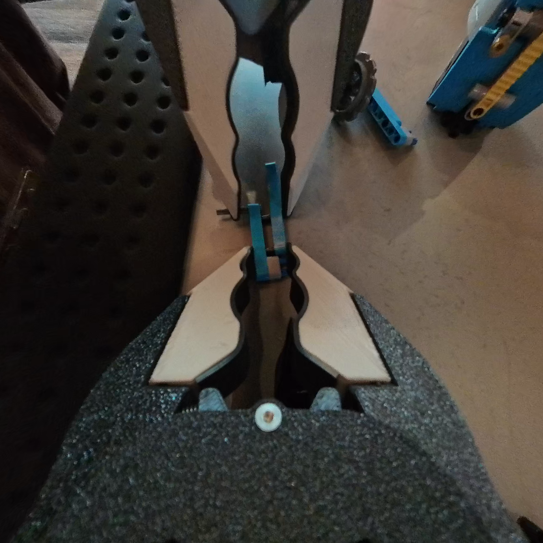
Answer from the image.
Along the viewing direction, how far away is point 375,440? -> 48mm.
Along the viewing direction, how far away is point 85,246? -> 137mm.
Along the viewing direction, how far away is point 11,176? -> 148mm.
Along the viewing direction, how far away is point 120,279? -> 134mm.
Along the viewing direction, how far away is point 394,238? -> 160mm.
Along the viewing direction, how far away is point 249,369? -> 139mm.
